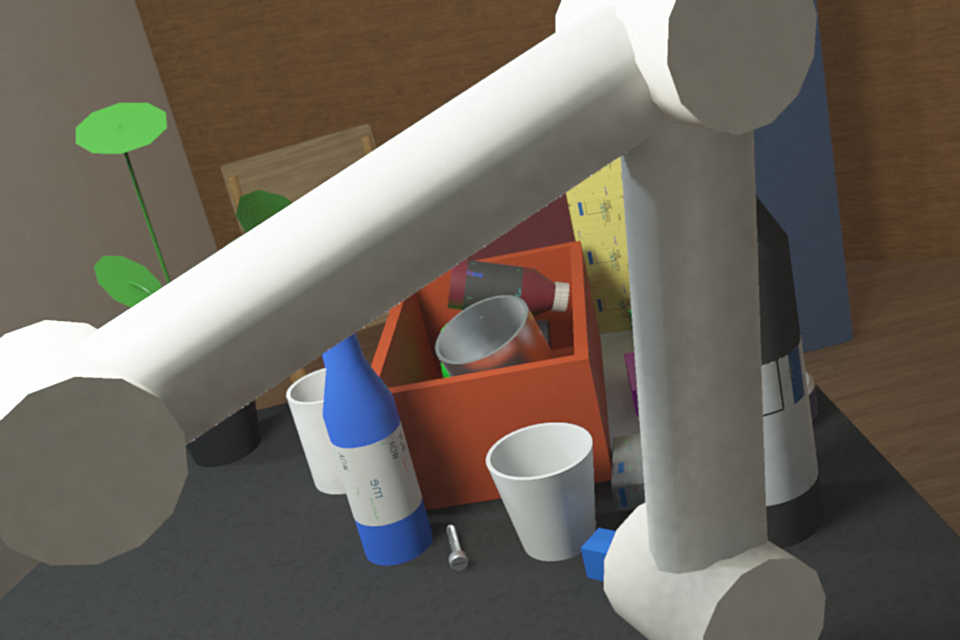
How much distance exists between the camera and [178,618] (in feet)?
3.132

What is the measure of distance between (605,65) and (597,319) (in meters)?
0.773

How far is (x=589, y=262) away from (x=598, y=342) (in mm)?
102

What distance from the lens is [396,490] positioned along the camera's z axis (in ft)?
3.063

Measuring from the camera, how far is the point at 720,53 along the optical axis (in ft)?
1.672

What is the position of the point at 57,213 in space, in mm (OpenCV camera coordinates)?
(-1565, -394, 4200)

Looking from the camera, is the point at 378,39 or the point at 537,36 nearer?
the point at 537,36

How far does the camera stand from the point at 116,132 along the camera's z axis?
0.980 meters

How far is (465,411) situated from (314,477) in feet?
0.677

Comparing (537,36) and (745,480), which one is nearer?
(745,480)

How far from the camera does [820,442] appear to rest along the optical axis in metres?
0.981

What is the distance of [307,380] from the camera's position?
1.113 m

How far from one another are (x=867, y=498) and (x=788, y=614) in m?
0.303

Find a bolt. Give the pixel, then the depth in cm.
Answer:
(457, 555), 92.0 cm

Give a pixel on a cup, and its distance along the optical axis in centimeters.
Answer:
(552, 499), 87.6 centimeters

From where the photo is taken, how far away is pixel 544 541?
90.0 cm

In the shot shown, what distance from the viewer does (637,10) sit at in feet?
1.685

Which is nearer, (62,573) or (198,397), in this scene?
(198,397)

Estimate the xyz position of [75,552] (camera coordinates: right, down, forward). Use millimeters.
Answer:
(-175, 101, 491)
